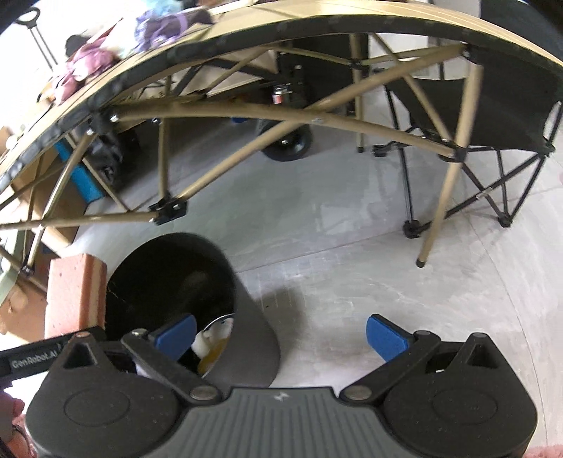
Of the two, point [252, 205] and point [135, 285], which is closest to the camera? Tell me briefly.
From the camera's viewpoint, the closer of point [252, 205] and point [135, 285] is point [135, 285].
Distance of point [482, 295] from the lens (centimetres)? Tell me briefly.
The z-distance from the camera to point [482, 295] is 46cm.
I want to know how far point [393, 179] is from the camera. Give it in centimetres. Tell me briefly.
The range from the camera to point [393, 179] is 68cm.
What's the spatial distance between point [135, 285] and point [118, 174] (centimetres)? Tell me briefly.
The distance from point [135, 285] to point [118, 174] is 58cm.
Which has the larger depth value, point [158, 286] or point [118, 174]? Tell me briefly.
Comparing point [118, 174] and point [158, 286], the more distant object is point [118, 174].
